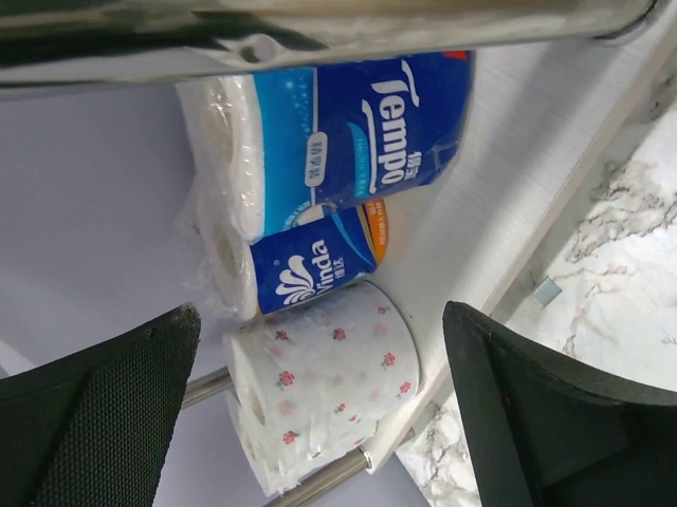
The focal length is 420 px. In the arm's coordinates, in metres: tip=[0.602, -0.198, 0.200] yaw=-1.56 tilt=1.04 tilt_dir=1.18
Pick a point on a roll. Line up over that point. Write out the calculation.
Roll: at (297, 264)
Where the gripper would land: (516, 234)
Error right in the image ≈ -0.093 m
Error up in the image ≈ -0.041 m
Image right, in the arm's axes = (cos(yaw), sin(yaw)) = (cos(-1.56), sin(-1.56)) = (0.011, -1.000)
Image up, in the arm's axes = (-sin(yaw), cos(yaw)) = (1.000, 0.011)
Move = error right × image right + error up × image up = -0.093 × (0.011, -1.000) + (-0.041) × (1.000, 0.011) = (-0.042, 0.093) m
New position = tip + move = (0.602, -0.198) + (-0.042, 0.093) = (0.560, -0.105) m
Length of the move = √((-0.042)² + 0.093²) = 0.102 m
Lined up already (within 0.02 m)? 0.102 ≥ 0.02, so no
